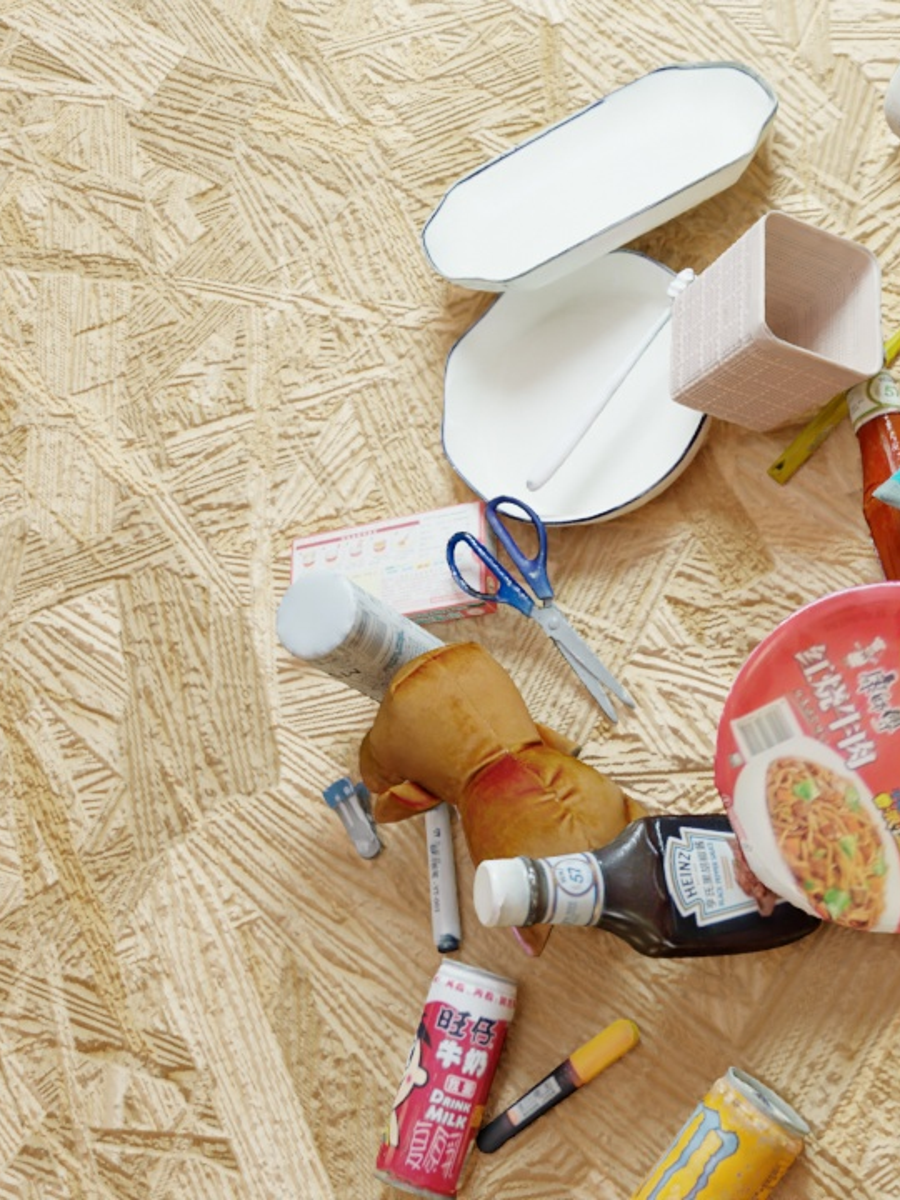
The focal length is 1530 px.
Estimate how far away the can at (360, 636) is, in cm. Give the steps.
Edge pixels: (288, 587), (407, 664)
Physical size parallel to the image plane ≈ 9.1 cm
Apparent size = √((407 - 288)² + (664 - 587)²) = 142 px
Depth = focal length · physical size / apparent size = 1530 · 9.1 / 142 = 98.0 cm
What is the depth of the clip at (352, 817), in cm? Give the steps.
Edge pixels: (335, 780), (381, 852)
Physical size parallel to the image plane ≈ 5.7 cm
Apparent size = √((381 - 335)² + (852 - 780)²) = 85 px
Depth = focal length · physical size / apparent size = 1530 · 5.7 / 85 = 102.6 cm
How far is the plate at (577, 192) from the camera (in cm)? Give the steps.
Edge pixels: (435, 271), (768, 86)
Physical size parallel to the image plane ≈ 26.8 cm
Apparent size = √((768 - 435)² + (271 - 86)²) = 381 px
Depth = focal length · physical size / apparent size = 1530 · 26.8 / 381 = 107.6 cm
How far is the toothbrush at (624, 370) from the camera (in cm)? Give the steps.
Edge pixels: (692, 270), (533, 491)
Physical size parallel to the image plane ≈ 17.9 cm
Apparent size = √((692 - 533)² + (491 - 270)²) = 272 px
Depth = focal length · physical size / apparent size = 1530 · 17.9 / 272 = 100.7 cm
